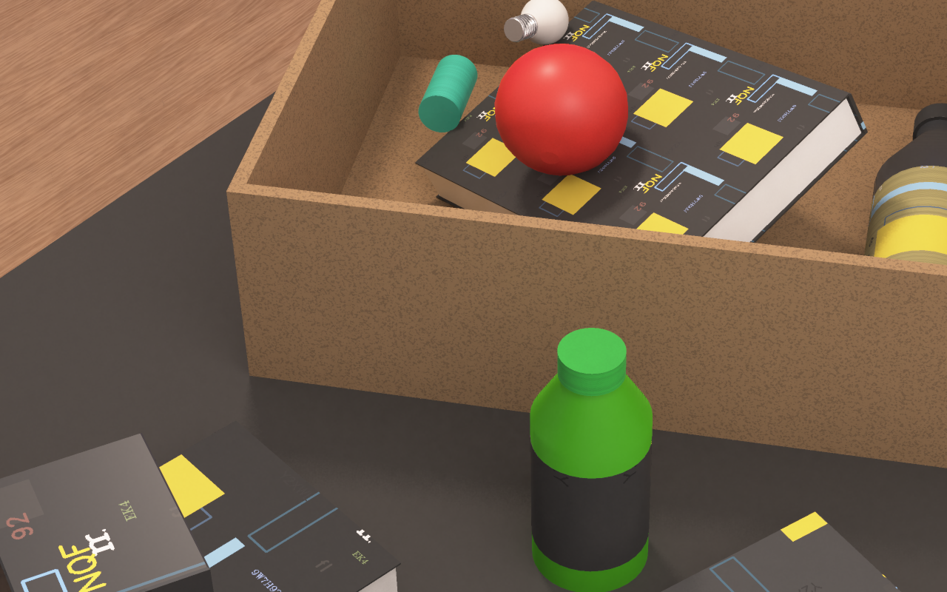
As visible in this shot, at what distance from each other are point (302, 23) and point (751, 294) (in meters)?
1.609

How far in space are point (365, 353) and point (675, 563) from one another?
7.62 inches

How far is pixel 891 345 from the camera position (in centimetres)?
104.1

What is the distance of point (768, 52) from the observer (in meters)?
1.301

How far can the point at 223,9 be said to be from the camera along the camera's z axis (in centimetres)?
260.9

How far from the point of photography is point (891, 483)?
1.076m

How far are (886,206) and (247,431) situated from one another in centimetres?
34.9

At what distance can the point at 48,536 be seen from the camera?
30.77 inches

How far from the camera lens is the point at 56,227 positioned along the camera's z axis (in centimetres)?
230.5

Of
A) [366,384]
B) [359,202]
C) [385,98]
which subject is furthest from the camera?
[385,98]

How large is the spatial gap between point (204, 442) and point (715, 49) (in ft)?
1.141

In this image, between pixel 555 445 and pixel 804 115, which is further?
pixel 804 115

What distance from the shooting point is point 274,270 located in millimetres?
1096

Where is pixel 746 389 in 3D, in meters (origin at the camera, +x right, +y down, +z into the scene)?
(0.132, 0.045, 1.079)

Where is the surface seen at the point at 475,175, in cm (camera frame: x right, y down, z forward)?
(0.1, -6.5, 120.2)

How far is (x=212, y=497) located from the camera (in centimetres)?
104.4

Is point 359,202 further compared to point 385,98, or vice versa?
point 385,98
